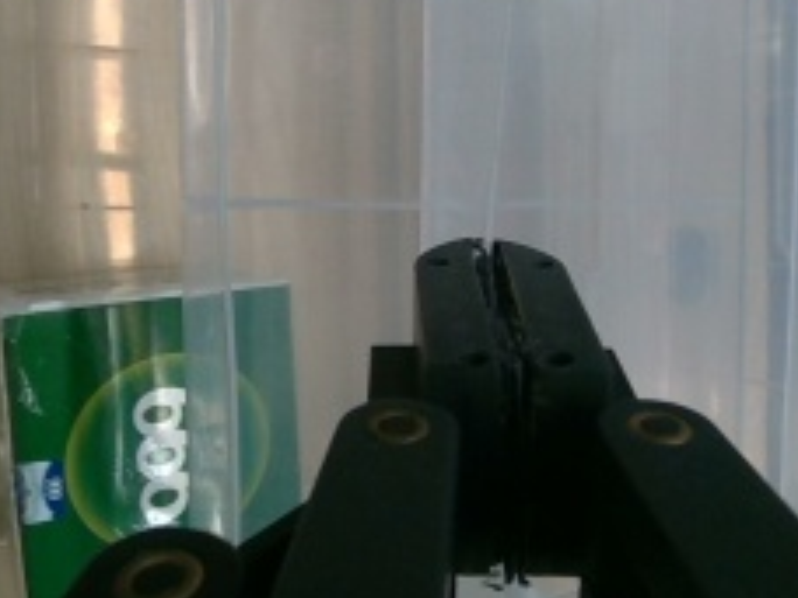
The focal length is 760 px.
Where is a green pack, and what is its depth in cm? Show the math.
Pixel: (120, 438)
Edges: (16, 467), (295, 442)
Size in the image = sqrt((295 - 16)**2 + (467 - 442)**2) = 280 px
Actual size ~ 7.2 cm
Depth = focal length * actual size / size in the image = 760 * 7.2 / 280 = 19.5 cm
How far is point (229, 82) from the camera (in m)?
0.281
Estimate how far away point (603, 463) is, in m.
0.071
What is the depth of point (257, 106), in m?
0.288
